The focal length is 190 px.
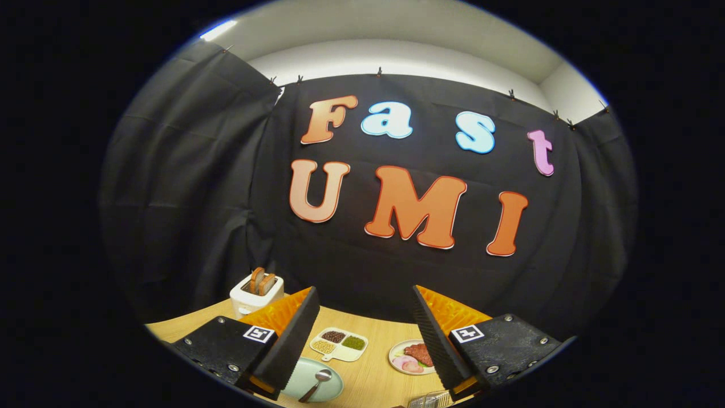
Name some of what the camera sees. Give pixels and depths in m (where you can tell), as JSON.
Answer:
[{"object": "white tray", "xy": [338, 344], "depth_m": 0.418}, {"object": "table", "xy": [375, 378]}, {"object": "dish", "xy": [405, 359]}, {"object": "white toaster", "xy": [256, 293], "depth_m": 0.436}, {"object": "holder", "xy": [429, 400]}, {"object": "spoon", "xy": [320, 378]}]

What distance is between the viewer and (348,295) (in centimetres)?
75.4

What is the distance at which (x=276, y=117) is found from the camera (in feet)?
2.98

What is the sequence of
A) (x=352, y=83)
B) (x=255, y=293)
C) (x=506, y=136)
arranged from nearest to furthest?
(x=255, y=293)
(x=506, y=136)
(x=352, y=83)

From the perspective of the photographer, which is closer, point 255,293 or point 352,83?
point 255,293

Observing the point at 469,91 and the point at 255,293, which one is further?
the point at 469,91

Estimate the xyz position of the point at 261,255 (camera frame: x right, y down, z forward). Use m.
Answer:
(-0.568, 0.322, 0.902)

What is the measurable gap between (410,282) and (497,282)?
1.293 ft

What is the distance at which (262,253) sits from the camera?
2.961 feet

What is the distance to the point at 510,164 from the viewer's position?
59.4 centimetres

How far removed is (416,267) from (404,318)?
297 mm

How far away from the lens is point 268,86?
2.800 ft

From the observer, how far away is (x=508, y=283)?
55.2 cm

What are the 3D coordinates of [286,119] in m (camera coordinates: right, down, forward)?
(-0.436, -0.555, 0.902)

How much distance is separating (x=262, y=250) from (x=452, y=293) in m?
0.98

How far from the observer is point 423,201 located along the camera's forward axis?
2.257 feet

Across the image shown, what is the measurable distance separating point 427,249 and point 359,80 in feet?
3.38

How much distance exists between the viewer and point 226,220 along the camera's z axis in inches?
31.33
